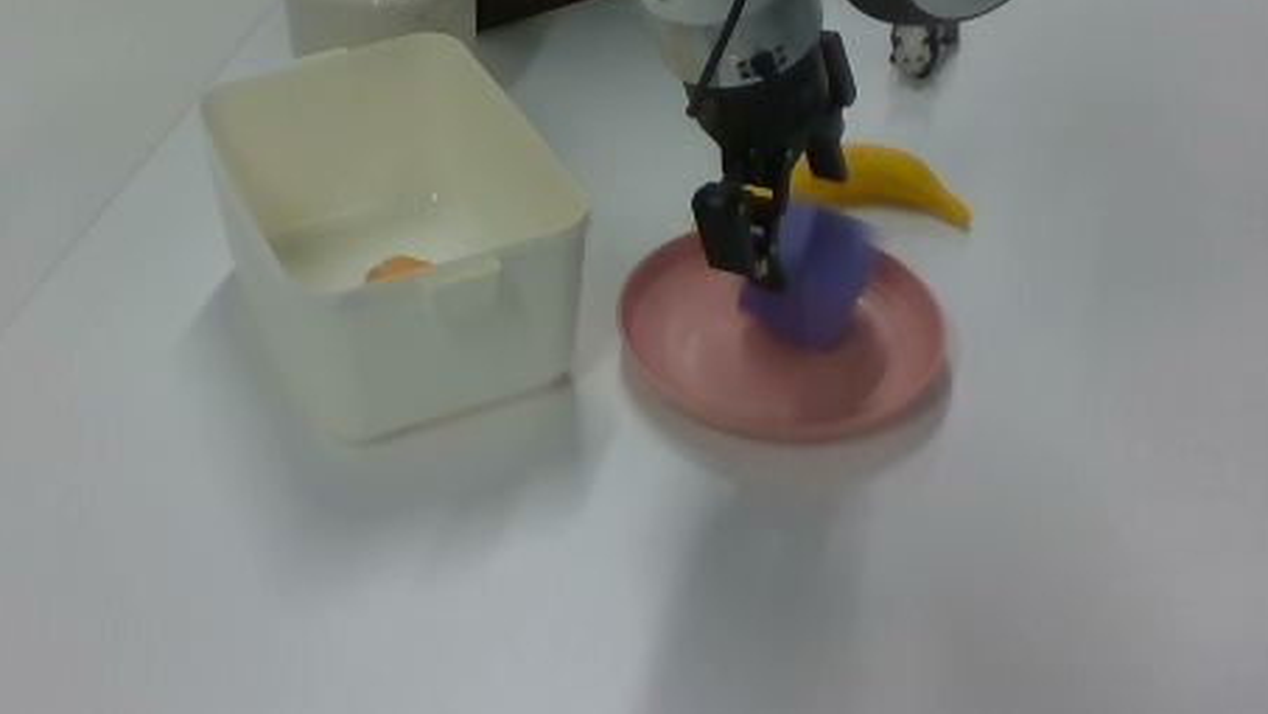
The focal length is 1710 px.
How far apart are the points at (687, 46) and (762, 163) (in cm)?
10.7
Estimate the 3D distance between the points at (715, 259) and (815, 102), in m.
0.107
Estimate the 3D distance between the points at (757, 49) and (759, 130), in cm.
6.5
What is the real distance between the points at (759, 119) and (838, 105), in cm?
12.9
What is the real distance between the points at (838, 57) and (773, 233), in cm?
10.9
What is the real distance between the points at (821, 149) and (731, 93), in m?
0.152
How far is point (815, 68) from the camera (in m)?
0.894
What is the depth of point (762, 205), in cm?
95.4
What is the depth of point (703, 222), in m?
0.930
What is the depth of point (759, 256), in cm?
95.9
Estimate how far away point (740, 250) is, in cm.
93.1
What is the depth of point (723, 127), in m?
0.906
